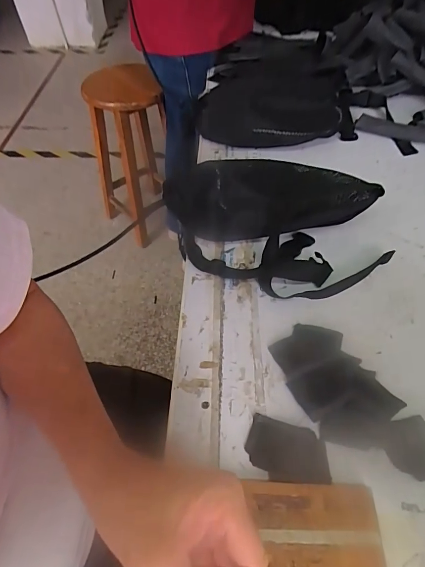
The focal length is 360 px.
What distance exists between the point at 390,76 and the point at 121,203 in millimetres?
1237

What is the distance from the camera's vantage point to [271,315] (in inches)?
17.48

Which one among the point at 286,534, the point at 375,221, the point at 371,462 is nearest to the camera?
the point at 286,534

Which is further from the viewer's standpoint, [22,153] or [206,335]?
[22,153]

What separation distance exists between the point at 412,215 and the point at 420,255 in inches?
2.79

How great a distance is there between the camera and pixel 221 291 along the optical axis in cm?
46.5

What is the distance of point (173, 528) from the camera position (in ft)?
0.592

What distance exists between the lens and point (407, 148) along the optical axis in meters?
0.650

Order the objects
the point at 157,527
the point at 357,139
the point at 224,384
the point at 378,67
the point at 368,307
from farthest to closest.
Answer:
1. the point at 378,67
2. the point at 357,139
3. the point at 368,307
4. the point at 224,384
5. the point at 157,527

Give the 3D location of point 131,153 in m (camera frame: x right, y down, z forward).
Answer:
(-0.317, -0.510, 1.419)

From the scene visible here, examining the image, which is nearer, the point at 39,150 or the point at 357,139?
the point at 357,139

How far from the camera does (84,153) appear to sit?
7.627 ft

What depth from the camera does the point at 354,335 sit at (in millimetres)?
421

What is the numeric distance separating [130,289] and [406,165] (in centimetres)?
109.3

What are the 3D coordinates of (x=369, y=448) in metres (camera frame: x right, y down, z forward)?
(0.148, 0.156, 0.340)

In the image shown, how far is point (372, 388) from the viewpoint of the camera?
0.374 m

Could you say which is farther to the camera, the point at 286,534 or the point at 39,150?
the point at 39,150

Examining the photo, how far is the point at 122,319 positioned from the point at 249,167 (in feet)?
3.270

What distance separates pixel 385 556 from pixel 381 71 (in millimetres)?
838

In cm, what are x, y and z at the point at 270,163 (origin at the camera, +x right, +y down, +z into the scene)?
(8.3, -17.1, 51.5)

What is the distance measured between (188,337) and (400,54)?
68.2 centimetres

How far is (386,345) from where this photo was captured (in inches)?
16.33

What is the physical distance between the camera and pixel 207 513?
18.8 cm
